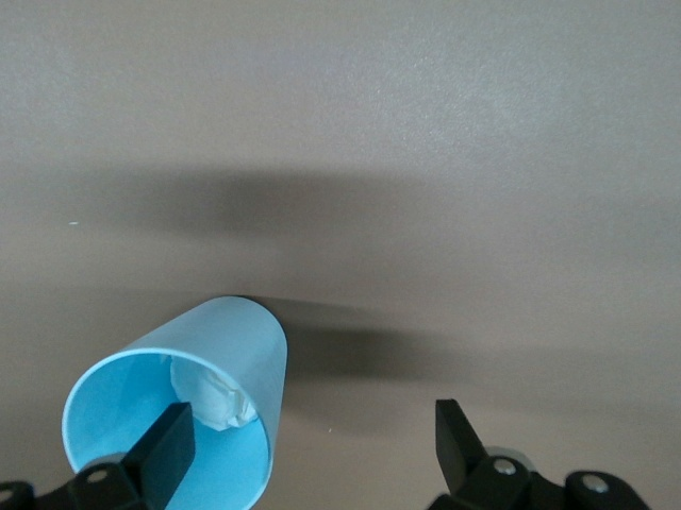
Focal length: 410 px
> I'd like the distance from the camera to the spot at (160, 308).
The z-distance from the camera to the spot at (160, 308) is 222 mm.
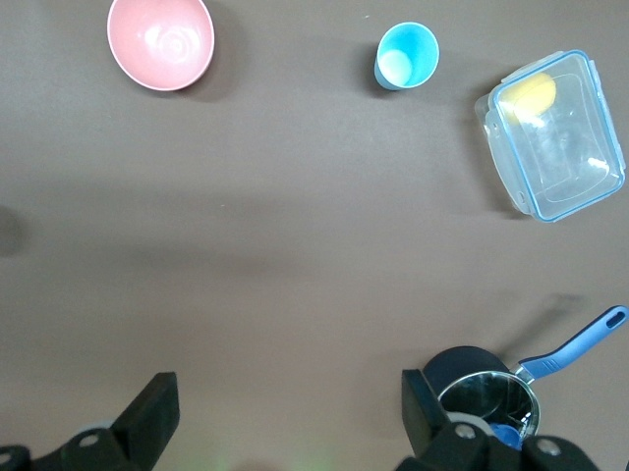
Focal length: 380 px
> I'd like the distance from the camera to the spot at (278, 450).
The z-distance from the camera to the spot at (278, 450) is 680 mm.
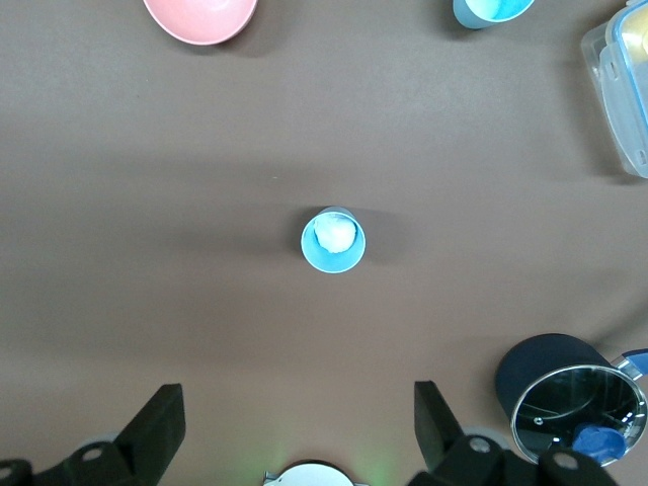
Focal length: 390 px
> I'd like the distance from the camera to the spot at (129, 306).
The z-distance from the camera to the spot at (129, 306) is 606 mm.
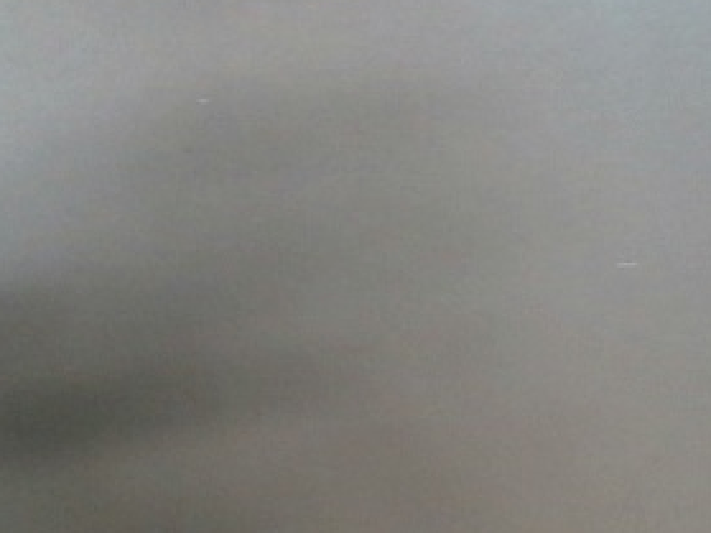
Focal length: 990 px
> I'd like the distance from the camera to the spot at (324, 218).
The z-distance from the camera to the spot at (324, 218) is 455 mm.
